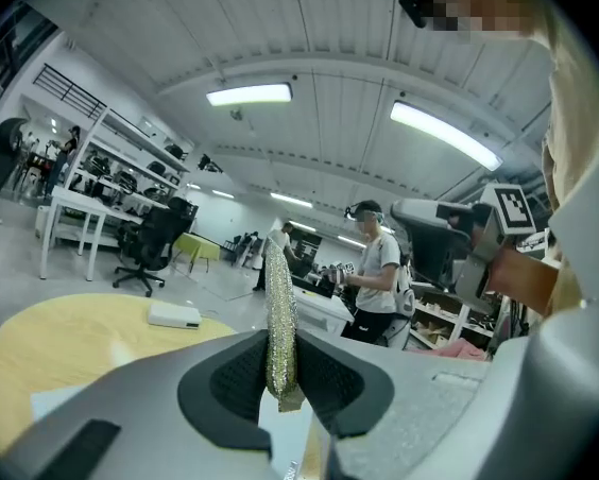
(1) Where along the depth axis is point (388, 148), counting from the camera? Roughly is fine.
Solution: Looks like 2.1 meters.
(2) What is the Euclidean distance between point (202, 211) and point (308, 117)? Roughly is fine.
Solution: They're about 5.7 meters apart.
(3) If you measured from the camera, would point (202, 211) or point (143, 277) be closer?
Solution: Point (143, 277) is closer to the camera.
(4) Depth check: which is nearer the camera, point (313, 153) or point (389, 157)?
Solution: Closer: point (389, 157)
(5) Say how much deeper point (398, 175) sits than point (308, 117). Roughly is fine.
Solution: It's 0.5 meters deeper.
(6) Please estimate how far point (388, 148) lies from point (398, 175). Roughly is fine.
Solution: It's about 0.7 meters.
